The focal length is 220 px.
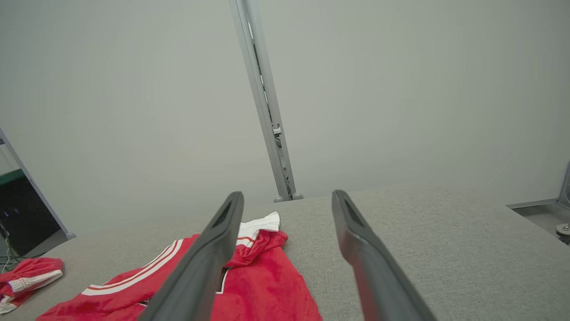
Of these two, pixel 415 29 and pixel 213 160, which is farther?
pixel 213 160

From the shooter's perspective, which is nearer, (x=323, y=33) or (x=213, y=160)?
(x=323, y=33)

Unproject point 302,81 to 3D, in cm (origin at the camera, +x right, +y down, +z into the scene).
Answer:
(5.1, -29.4, 67.0)

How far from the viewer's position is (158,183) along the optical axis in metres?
0.82

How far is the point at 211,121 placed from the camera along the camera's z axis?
72.3cm

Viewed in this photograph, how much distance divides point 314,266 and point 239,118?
55.4cm

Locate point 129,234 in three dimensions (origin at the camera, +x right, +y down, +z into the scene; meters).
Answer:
(-0.373, 0.135, 0.520)

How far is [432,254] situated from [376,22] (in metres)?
0.62

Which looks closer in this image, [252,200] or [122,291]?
[122,291]

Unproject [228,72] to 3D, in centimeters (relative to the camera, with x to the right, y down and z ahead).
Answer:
(-17.2, -32.1, 66.4)

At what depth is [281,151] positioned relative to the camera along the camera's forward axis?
76.3 cm

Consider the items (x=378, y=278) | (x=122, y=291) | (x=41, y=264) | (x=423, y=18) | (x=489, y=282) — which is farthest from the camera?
(x=423, y=18)

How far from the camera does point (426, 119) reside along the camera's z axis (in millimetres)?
688

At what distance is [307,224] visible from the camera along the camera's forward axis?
1.304 feet

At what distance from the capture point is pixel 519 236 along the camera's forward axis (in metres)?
0.28

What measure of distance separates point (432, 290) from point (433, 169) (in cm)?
63.3

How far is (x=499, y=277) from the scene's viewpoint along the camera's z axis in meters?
0.24

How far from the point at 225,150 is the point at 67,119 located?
0.56m

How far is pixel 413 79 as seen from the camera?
647 millimetres

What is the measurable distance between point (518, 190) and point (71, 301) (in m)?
1.23

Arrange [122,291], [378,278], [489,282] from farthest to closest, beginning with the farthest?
[122,291] > [489,282] > [378,278]

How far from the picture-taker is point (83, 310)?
0.937ft

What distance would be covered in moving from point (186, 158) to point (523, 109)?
1113 millimetres
